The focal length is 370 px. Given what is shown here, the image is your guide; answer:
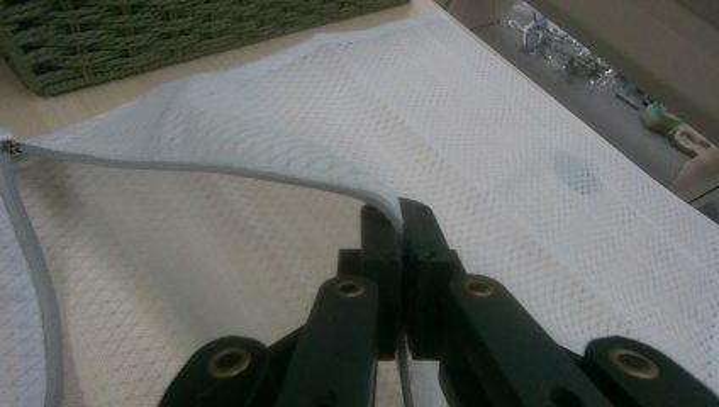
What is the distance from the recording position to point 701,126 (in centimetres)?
105.8

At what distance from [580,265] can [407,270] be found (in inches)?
9.22

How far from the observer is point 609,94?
5.247 ft

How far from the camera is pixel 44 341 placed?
158 mm

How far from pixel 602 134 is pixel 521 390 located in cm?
166.6

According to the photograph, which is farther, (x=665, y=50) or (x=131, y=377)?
(x=665, y=50)

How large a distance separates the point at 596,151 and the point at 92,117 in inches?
16.08

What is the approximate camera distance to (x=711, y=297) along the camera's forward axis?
281mm

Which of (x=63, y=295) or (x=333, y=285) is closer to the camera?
(x=333, y=285)

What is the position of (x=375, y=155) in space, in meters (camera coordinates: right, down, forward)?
(0.012, -0.035, 0.271)

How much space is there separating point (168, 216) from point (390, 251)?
164 mm

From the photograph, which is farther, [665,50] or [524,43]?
[524,43]

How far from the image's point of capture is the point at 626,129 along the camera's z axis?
1.471 meters

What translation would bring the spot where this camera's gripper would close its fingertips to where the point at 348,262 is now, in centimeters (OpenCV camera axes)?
(-1.1, 0.7, -2.4)

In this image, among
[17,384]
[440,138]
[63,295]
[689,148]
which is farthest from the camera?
[689,148]

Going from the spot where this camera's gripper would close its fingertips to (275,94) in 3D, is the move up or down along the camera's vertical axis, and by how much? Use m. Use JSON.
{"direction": "up", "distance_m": 0.089}

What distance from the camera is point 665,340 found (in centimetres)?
24.6

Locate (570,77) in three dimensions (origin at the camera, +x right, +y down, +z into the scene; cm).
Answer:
(92.5, -55.1, 159.9)

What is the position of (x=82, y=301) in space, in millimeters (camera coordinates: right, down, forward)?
(-128, 45, 169)

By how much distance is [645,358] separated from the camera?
55 mm

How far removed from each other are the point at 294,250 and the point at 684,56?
1.311m

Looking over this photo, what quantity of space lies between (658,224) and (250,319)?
0.339m

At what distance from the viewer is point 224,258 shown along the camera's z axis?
198 millimetres

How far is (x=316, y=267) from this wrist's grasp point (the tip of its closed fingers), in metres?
0.106

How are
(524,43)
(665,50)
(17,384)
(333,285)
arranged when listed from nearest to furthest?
(333,285) → (17,384) → (665,50) → (524,43)

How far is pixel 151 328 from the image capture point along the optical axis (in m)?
0.170

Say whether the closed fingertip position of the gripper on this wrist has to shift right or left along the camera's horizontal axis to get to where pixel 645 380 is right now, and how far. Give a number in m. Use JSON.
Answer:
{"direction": "right", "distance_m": 0.031}
